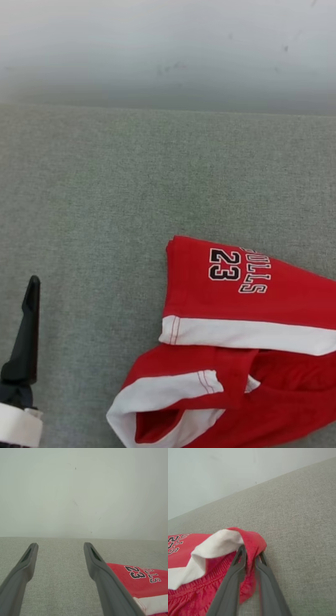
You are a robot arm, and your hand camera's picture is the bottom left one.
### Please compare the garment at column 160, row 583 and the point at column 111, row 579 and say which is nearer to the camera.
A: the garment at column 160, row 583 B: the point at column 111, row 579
B

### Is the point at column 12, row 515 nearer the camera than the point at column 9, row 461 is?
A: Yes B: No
B

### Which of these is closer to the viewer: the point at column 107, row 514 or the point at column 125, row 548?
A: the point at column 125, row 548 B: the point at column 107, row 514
A

